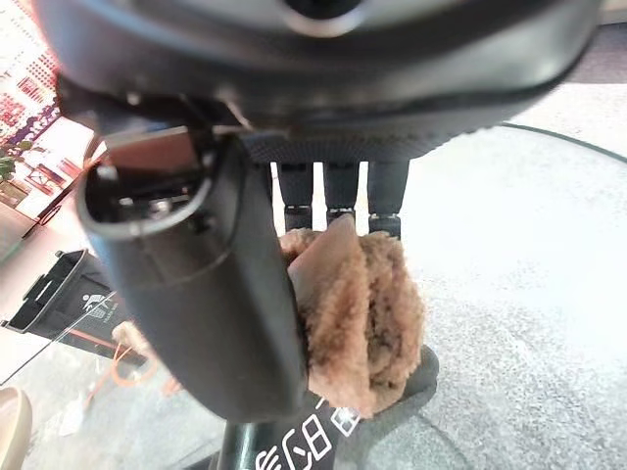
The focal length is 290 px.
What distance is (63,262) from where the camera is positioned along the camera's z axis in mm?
791

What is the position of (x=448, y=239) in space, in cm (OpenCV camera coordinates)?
(27.3, -1.0, 59.6)

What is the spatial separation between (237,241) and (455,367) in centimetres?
50.7

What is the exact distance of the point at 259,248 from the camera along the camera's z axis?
0.066 m

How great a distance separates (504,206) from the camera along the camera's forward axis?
56.6 centimetres

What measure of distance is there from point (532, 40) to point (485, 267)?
0.556 metres

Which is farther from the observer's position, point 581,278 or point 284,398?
point 581,278

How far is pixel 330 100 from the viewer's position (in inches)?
2.02

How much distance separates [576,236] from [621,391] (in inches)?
8.94

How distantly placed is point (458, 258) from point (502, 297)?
0.101m

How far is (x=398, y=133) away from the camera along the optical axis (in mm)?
62

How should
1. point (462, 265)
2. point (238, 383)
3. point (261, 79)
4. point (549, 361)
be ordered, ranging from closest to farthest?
1. point (261, 79)
2. point (238, 383)
3. point (549, 361)
4. point (462, 265)

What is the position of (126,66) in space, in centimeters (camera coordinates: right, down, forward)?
(-2.9, -2.8, 4.7)

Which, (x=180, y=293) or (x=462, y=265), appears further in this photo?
(x=462, y=265)

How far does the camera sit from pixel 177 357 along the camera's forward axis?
71mm

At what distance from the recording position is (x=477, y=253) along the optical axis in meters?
0.547

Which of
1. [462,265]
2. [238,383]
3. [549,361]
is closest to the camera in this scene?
[238,383]

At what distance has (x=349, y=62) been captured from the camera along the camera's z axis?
1.84 inches

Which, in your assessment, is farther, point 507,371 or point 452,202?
point 452,202

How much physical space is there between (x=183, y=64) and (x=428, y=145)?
5.5cm

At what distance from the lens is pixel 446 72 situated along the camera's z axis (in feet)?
0.160

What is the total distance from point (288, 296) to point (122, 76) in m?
0.059

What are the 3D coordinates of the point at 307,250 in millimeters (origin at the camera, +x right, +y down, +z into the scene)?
(-2, 2, 108)
